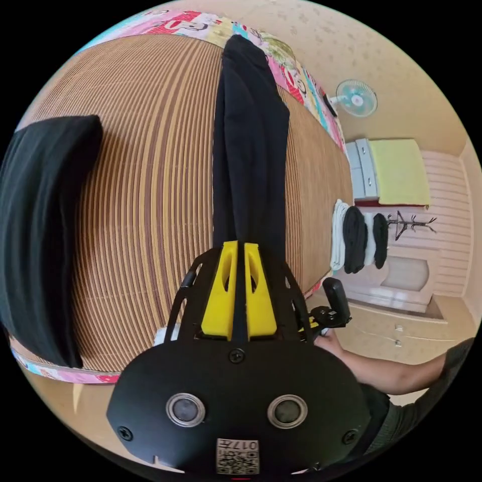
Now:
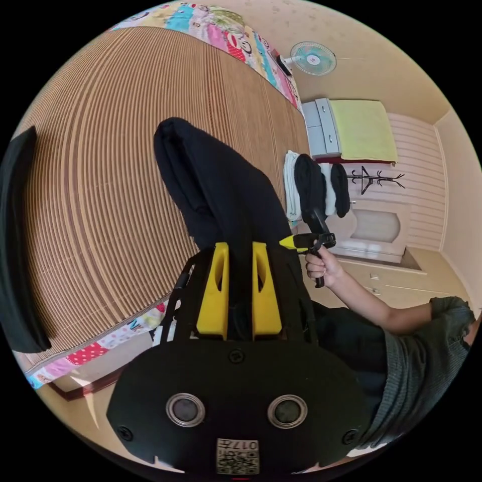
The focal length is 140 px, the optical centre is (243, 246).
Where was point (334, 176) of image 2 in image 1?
[376, 227]
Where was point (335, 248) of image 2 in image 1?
[364, 295]
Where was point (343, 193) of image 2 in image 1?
[383, 244]
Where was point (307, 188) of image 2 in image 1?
[353, 239]
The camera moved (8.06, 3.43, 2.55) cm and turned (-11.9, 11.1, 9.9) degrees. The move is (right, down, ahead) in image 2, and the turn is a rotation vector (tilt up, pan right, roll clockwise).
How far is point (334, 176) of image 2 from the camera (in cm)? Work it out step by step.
In image 1: (376, 227)
Lens distortion: too large to triangulate
Depth ≈ 58.3 cm
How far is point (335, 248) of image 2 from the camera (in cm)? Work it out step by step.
In image 1: (364, 295)
Lens distortion: too large to triangulate
Depth ≈ 223.5 cm
